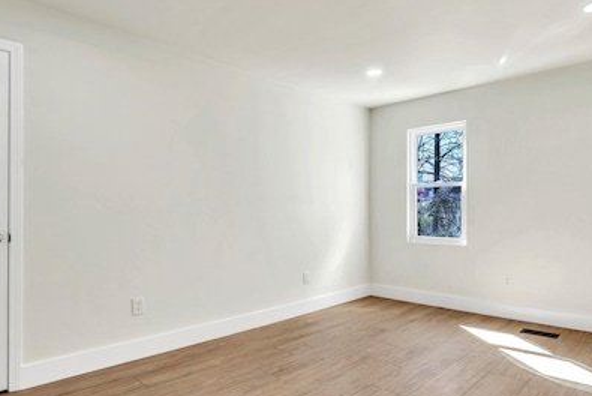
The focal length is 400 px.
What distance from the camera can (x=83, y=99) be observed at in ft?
9.73

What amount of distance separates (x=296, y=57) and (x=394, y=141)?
2030 millimetres

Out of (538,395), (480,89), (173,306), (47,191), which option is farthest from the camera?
(480,89)

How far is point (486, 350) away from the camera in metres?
3.06

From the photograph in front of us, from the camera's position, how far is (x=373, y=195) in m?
5.30

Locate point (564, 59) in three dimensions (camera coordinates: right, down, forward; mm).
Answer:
(2423, -1240, 3498)

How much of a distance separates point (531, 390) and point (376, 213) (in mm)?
3107

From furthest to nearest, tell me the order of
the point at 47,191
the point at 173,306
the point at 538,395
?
the point at 173,306 → the point at 47,191 → the point at 538,395

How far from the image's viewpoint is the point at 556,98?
147 inches

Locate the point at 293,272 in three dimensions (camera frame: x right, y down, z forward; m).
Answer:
(-0.02, 0.82, 4.29)

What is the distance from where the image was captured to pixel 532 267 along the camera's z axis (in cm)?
383

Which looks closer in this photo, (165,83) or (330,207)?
(165,83)

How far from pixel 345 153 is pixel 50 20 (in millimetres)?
3175

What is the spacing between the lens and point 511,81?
4.04 m

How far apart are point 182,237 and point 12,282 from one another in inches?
46.3

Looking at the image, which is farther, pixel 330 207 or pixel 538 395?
pixel 330 207

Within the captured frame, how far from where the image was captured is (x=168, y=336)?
3.26m

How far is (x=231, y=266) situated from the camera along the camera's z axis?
12.3 ft

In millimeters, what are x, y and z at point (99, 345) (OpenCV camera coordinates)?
(-1410, 1078, 2926)

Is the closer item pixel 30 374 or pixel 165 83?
pixel 30 374

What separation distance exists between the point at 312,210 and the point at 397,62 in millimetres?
1805

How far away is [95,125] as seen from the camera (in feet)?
9.87

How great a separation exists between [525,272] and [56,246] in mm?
4133
